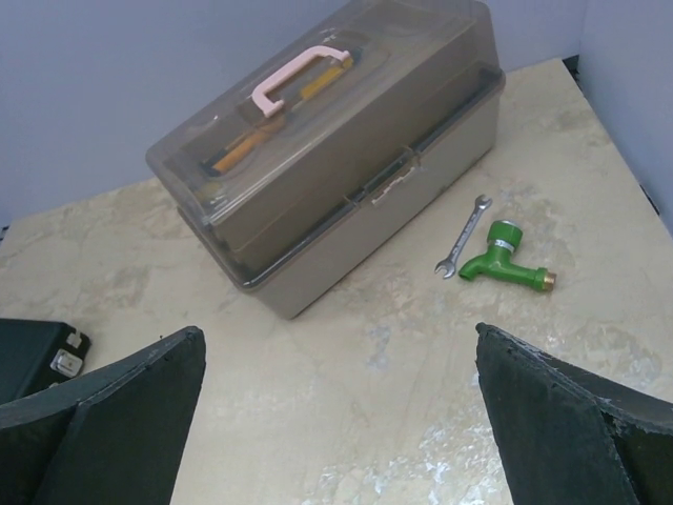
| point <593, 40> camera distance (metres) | 0.664 |
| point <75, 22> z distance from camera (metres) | 0.659 |
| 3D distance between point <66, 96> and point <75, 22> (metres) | 0.135 |
